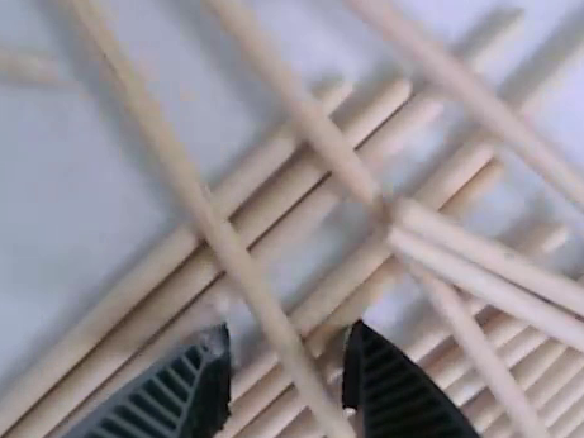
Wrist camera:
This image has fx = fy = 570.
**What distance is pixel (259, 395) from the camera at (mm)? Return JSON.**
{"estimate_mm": 144}

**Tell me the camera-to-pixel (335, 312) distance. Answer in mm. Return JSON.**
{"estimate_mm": 143}

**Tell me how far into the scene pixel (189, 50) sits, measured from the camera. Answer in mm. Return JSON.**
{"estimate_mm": 120}

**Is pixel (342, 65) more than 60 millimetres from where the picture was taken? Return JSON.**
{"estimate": true}

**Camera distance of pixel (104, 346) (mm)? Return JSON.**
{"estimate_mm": 132}

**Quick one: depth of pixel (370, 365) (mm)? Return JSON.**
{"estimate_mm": 114}

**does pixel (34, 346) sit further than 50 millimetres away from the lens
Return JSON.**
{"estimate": true}

